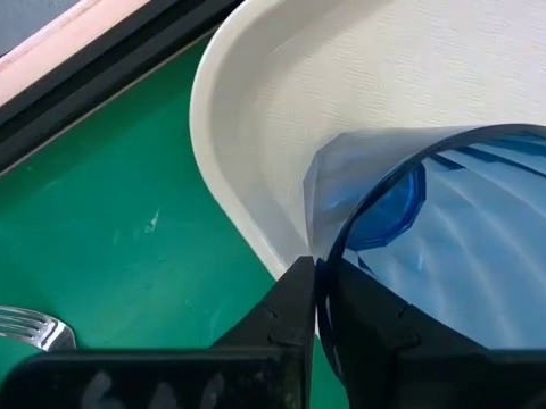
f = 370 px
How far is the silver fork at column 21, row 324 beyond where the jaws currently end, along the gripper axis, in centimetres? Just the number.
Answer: 9
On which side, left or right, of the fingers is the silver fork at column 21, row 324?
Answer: left
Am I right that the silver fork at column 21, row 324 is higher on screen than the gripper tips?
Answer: no
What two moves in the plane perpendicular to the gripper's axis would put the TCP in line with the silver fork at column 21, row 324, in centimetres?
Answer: left 18; down 9
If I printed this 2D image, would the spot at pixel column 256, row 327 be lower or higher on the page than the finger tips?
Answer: lower
